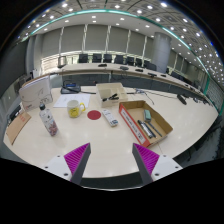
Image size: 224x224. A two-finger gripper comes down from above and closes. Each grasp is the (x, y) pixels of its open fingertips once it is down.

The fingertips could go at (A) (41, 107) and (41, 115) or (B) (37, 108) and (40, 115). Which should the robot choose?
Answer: A

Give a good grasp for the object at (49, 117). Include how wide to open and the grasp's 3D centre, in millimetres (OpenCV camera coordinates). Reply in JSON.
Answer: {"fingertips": [[38, 114], [49, 108]], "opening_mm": 68, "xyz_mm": [-311, -2, 304]}

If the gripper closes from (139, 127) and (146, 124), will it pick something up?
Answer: Yes

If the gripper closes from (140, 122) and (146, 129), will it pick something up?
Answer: No

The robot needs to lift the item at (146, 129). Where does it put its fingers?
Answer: [[139, 128], [151, 128]]

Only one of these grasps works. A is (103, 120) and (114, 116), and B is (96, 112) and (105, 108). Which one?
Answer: A

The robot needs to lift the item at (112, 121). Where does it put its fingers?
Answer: [[103, 121], [115, 116]]

